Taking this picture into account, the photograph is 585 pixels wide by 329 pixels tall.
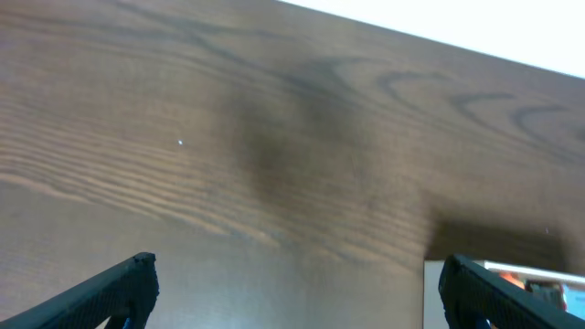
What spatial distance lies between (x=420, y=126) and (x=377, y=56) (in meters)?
0.12

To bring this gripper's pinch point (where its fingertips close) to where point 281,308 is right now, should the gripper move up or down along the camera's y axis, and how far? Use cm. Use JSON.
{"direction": "down", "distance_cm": 11.9}

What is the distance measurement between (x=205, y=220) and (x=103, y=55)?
0.850 ft

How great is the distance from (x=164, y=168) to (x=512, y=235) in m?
0.44

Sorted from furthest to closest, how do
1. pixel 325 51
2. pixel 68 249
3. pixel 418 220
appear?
pixel 325 51 → pixel 418 220 → pixel 68 249

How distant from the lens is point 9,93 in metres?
0.35

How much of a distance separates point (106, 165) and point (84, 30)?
199mm

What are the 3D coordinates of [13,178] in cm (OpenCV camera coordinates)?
(-31.0, 1.5, 32.3)

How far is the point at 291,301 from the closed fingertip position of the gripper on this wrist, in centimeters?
25.0

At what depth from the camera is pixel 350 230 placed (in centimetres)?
35.0

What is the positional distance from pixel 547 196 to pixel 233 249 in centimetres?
41.7

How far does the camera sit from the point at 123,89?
0.37 m

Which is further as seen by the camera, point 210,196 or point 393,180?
point 393,180

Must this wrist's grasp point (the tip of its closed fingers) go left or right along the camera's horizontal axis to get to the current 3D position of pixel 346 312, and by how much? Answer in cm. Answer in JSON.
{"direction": "right", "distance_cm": 5.7}

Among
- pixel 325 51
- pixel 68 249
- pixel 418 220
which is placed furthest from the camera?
pixel 325 51

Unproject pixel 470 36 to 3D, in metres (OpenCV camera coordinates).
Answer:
(0.253, -0.186, 0.425)

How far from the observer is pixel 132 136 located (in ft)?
1.16

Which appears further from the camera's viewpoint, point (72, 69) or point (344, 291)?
point (72, 69)

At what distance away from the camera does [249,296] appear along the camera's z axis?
315 mm

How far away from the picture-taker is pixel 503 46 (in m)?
0.43

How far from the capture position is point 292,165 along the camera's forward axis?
1.204 ft

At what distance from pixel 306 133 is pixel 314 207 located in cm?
9.6

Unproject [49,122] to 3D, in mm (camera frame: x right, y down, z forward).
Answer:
(-291, -50, 348)

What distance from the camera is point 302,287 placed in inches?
12.77

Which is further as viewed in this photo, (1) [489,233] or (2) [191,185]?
(1) [489,233]

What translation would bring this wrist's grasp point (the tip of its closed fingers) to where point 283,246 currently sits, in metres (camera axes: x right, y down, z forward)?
(-0.012, 0.058, 0.240)

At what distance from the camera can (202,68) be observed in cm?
39.4
